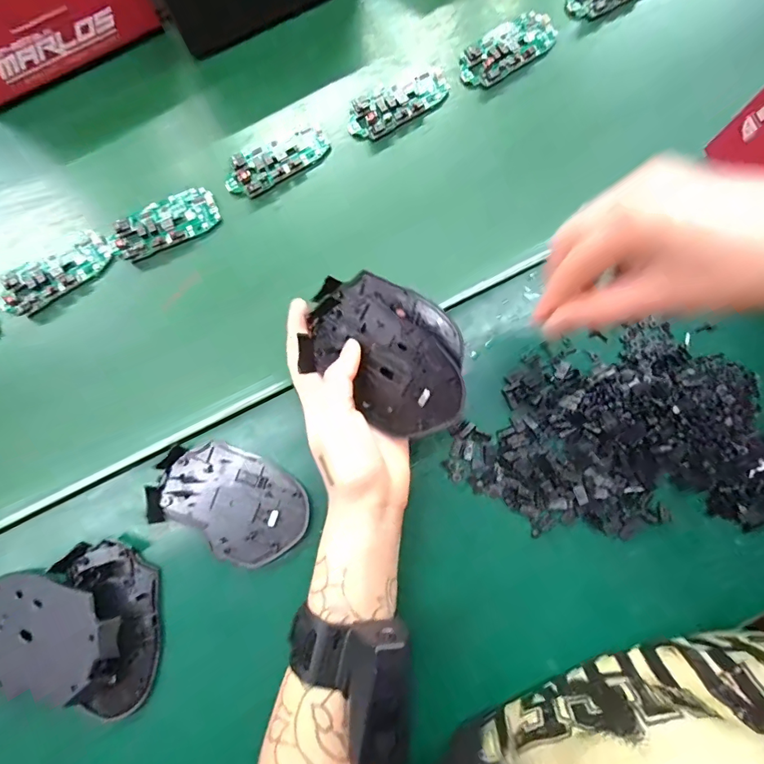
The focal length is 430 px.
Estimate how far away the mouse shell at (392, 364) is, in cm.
30.0
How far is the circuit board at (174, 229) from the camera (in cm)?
37.7
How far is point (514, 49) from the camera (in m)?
0.40
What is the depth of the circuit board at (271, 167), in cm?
38.3
